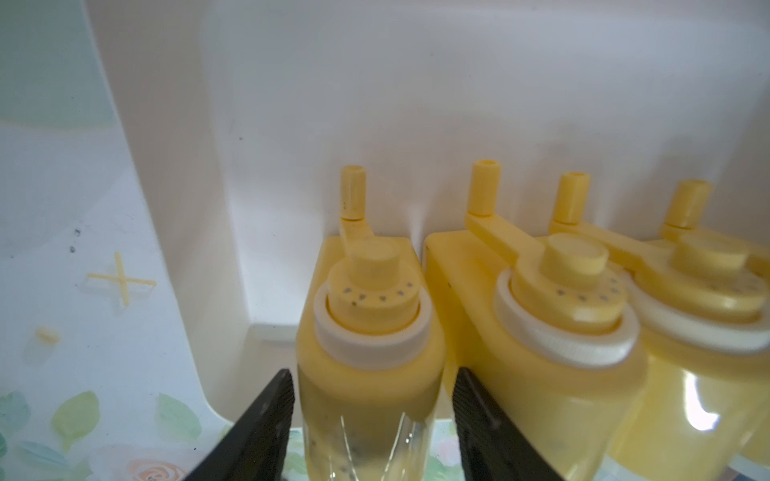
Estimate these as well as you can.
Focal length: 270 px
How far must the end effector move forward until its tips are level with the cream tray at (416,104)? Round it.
7 cm from the fingertips.
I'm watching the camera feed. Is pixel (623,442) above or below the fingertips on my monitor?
Pixel (623,442) appears below the fingertips in the image.
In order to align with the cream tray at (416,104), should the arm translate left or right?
For the cream tray at (416,104), it's right.
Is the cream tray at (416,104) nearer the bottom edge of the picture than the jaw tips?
No.
